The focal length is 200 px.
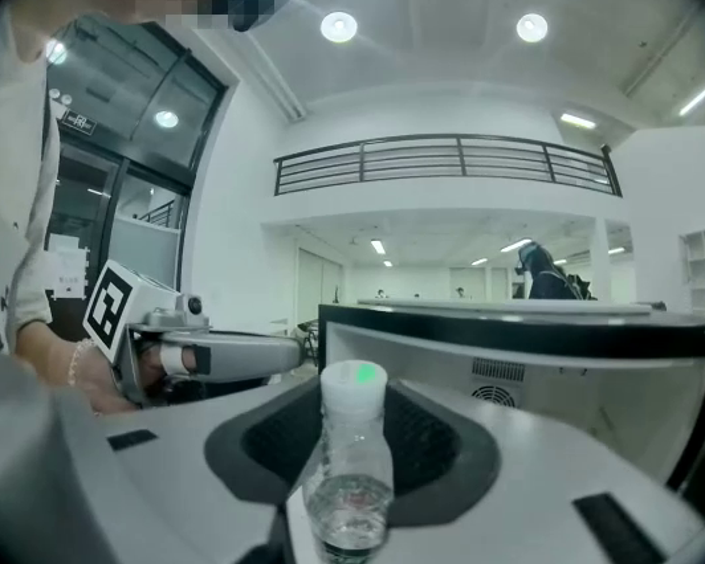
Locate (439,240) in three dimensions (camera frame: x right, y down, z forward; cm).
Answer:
(201.0, -97.2, 432.9)

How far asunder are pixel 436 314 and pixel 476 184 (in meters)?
3.02

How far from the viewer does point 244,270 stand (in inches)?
114.15

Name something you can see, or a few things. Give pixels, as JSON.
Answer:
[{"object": "clear plastic bottle", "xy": [351, 485]}]

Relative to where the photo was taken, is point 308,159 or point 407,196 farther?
point 308,159

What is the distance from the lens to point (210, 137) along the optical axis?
215.1 centimetres

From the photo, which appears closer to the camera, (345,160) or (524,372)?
(524,372)

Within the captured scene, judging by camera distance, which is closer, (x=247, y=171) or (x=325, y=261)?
(x=247, y=171)

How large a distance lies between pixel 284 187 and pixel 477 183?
315.1 cm

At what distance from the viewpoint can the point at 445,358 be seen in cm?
34.4

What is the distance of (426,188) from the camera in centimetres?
249.6

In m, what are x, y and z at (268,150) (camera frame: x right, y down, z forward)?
(-1.572, -2.446, 3.151)

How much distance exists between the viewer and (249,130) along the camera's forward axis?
265.4 centimetres

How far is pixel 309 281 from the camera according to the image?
523.5cm

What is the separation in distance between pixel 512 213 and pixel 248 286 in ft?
13.57

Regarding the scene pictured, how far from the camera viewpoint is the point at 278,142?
340.9cm

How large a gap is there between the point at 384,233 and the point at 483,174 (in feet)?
7.36

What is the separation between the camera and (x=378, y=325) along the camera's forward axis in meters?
0.20
